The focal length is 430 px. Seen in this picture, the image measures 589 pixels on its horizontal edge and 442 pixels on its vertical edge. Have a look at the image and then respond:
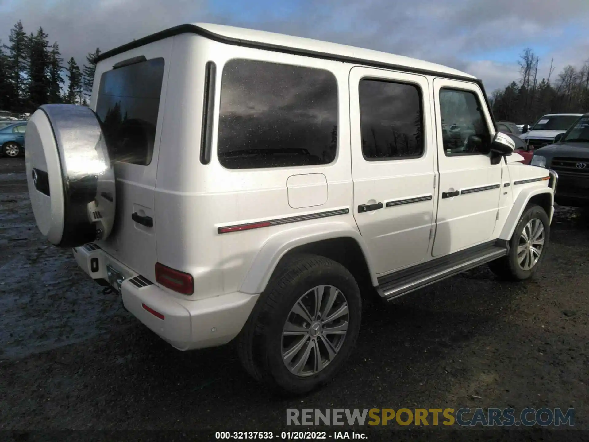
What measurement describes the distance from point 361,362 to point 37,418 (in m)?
2.10

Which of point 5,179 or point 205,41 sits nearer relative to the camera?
point 205,41

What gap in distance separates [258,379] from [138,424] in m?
0.73

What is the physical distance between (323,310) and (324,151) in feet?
3.30

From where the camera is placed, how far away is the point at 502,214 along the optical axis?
13.7ft

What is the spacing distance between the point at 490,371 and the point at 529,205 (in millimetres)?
2173

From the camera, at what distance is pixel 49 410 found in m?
2.59

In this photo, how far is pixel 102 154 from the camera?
8.22 ft

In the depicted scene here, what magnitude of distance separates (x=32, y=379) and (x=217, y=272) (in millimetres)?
1681

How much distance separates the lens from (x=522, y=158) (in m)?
4.40

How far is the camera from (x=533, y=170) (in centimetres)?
448

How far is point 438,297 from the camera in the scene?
435cm

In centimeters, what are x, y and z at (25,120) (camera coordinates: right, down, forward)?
(-1657, -620, 2641)

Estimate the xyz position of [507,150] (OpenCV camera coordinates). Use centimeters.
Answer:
(188, -62, 378)

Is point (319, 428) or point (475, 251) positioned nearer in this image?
point (319, 428)

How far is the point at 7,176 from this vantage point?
12602 mm

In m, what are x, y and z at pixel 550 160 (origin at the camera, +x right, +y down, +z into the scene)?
(4.51, -1.07, 7.57)

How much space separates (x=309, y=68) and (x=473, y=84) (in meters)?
2.00

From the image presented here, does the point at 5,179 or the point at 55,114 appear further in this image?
the point at 5,179

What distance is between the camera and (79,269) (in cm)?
493

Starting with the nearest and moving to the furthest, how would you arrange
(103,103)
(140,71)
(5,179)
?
1. (140,71)
2. (103,103)
3. (5,179)

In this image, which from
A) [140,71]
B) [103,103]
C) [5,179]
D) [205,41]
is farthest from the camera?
[5,179]

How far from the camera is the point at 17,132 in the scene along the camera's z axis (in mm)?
18078
